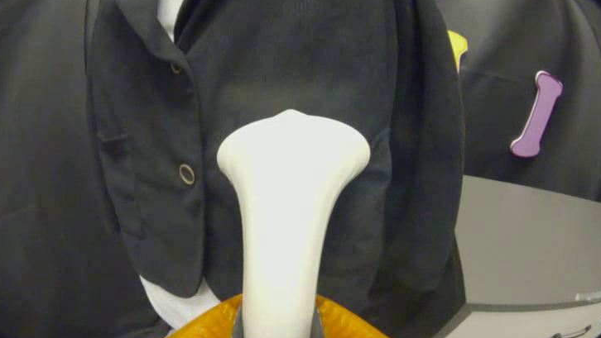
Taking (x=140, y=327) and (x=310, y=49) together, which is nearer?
(x=310, y=49)

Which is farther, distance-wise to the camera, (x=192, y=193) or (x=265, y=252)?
(x=192, y=193)

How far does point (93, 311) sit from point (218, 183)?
92.6 cm

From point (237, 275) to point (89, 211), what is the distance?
724 millimetres

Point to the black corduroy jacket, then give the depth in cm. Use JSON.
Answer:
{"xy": [274, 81], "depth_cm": 20.1}

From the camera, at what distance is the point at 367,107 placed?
0.200 m

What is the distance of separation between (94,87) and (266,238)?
0.305 meters

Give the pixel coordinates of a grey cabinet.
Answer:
(538, 253)

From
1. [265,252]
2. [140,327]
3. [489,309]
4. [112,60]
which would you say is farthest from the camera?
[140,327]

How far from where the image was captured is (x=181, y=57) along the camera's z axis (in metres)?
0.198

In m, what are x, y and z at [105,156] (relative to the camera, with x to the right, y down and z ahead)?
(-0.237, -0.024, 0.263)

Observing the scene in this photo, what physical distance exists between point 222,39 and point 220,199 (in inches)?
6.54

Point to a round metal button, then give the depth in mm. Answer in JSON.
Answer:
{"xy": [187, 174], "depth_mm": 235}

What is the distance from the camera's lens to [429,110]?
0.654 ft

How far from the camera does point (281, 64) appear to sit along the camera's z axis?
7.73 inches

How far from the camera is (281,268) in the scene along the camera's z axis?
0.364 ft

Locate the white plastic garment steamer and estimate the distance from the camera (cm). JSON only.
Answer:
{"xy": [285, 220], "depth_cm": 12.3}

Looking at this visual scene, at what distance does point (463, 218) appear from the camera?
0.282 metres

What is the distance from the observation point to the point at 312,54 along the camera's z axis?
7.58 inches

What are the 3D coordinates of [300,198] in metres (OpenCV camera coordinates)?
(0.000, 0.017, 0.129)

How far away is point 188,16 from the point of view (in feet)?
0.630
